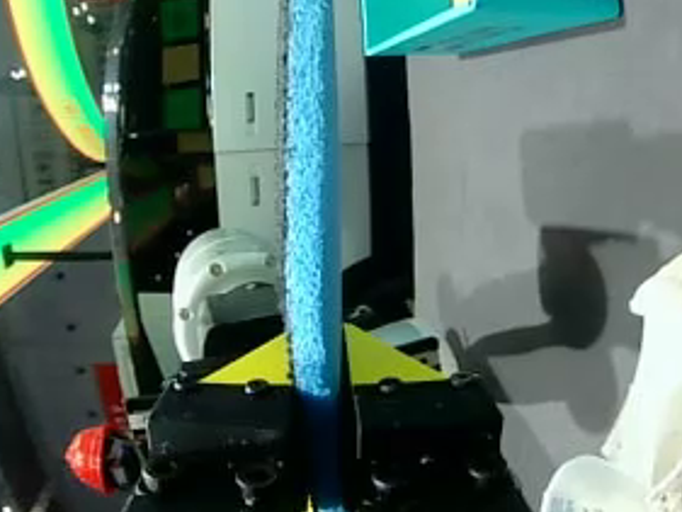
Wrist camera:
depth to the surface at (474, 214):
723 mm
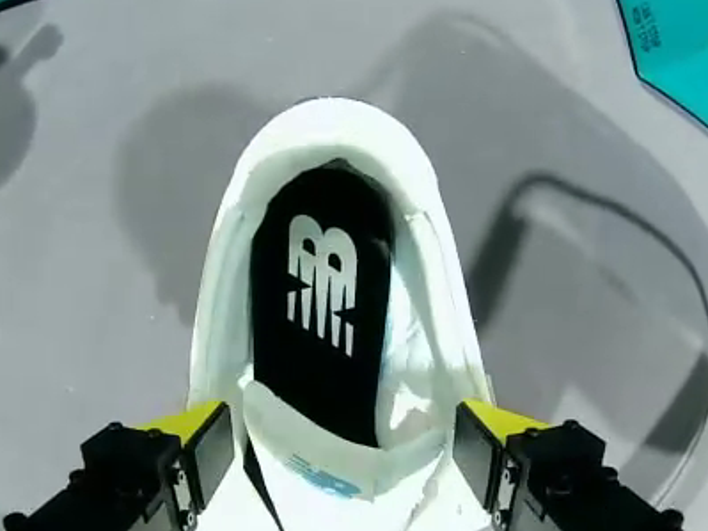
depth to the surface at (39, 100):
172 mm
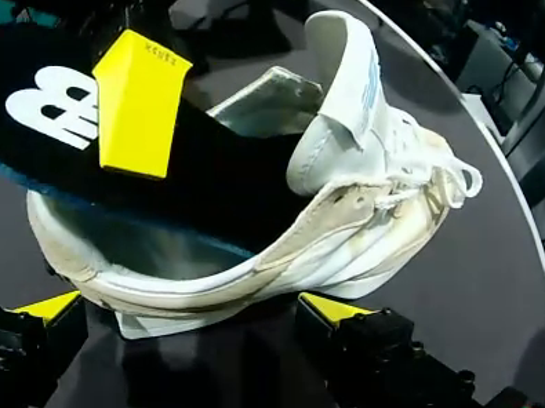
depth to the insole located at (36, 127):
50 mm
